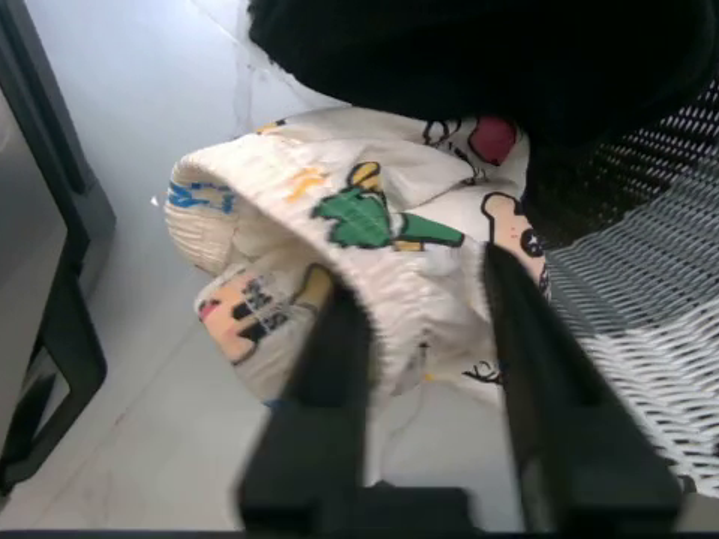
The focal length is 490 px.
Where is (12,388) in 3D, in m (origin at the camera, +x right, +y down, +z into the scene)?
(-0.271, 0.093, 0.389)

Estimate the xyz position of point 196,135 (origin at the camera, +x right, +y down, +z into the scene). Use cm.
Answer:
(-18.2, -15.1, 55.6)

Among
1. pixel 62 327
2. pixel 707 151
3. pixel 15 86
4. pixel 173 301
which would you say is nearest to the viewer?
pixel 15 86

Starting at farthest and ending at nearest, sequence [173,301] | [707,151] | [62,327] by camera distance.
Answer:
[173,301] > [707,151] > [62,327]

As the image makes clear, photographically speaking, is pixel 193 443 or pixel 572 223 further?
pixel 193 443

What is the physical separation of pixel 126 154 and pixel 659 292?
0.563 m

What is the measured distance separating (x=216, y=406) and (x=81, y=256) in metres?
0.410

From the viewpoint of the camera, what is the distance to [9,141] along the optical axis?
30.2cm

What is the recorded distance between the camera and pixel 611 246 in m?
0.484

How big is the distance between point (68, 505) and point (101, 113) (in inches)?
22.08

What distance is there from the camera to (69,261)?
0.358m

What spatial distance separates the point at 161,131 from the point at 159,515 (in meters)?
0.590

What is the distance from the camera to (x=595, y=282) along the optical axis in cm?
44.5

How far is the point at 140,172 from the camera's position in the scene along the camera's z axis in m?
0.562

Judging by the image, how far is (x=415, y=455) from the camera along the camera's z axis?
831 mm

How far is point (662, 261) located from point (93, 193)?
19.28 inches

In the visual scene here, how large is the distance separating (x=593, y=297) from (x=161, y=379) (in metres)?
0.560

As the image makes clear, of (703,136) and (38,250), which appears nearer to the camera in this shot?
(38,250)

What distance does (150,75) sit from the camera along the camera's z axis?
522mm

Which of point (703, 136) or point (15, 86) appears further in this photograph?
point (703, 136)

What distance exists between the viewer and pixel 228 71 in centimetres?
53.3

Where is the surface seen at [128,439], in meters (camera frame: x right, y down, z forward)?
(-0.328, 0.242, 0.701)

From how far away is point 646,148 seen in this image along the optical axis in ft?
1.805
